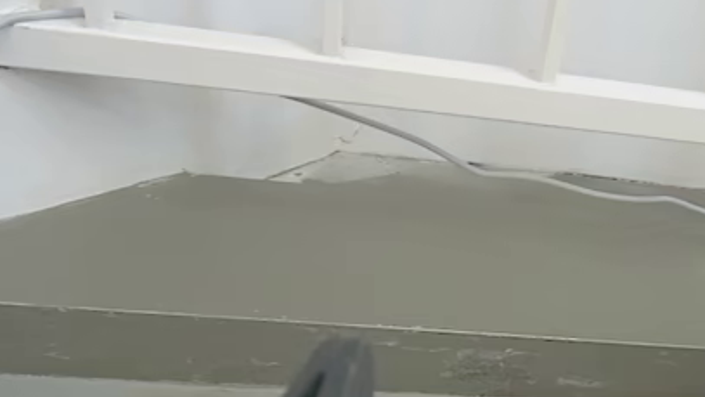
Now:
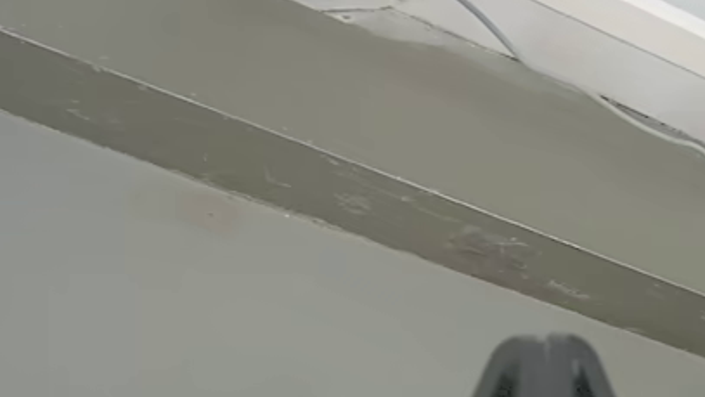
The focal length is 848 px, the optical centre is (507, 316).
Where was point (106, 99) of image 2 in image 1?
[80, 333]
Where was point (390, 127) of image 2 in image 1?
[360, 275]
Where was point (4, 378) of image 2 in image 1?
out of view
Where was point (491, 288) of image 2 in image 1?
out of view
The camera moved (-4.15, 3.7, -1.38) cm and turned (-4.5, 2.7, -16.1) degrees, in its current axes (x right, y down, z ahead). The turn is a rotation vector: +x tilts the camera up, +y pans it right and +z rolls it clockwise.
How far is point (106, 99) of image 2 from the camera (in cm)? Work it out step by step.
Match in image 1: (80, 333)
Lens distortion: small
With the camera's turn undone = (80, 333) rotated by (4.5, -2.7, 16.1) degrees = (48, 138)
Parallax in x = 48 − 106 = -58 px
Pixels from centre = 48 − 507 = -459 px
Depth = (focal length × move right − pixels from centre × move ahead) / parallax = (848 × (-4.15) − (-459) × (-1.38)) / (-58) = (-3519.2 − 633.42) / (-58) = -4152.62 / (-58) = 71.6 cm
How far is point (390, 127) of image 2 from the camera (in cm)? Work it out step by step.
Match in image 1: (360, 275)
Lens distortion: small
With the camera's turn undone = (360, 275) rotated by (4.5, -2.7, 16.1) degrees = (344, 162)
Parallax in x = 344 − 390 = -46 px
Pixels from centre = 344 − 507 = -163 px
Depth = (focal length × move right − pixels from centre × move ahead) / parallax = (848 × (-4.15) − (-163) × (-1.38)) / (-46) = (-3519.2 − 224.94) / (-46) = -3744.14 / (-46) = 81.4 cm
